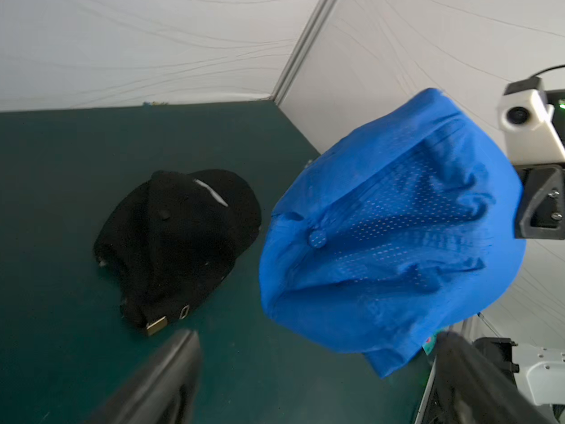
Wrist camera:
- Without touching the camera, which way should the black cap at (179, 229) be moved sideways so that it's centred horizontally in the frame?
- Right.
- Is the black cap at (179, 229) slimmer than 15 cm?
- Nope.
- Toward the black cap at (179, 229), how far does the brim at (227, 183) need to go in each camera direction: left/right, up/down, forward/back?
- 1.3 cm left, 5.2 cm down, 16.0 cm back.
